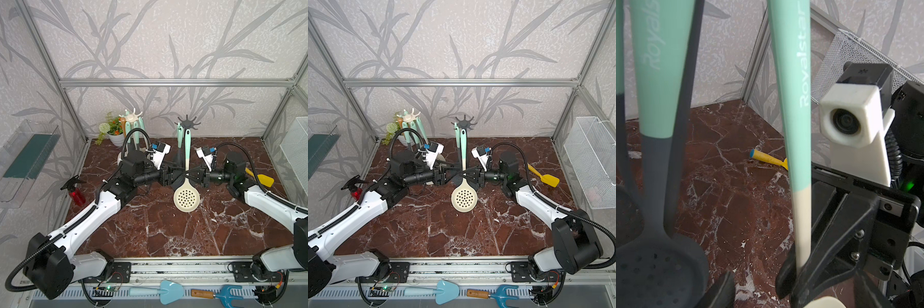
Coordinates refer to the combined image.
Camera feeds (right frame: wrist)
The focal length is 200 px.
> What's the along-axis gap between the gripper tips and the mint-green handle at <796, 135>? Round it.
~2cm.
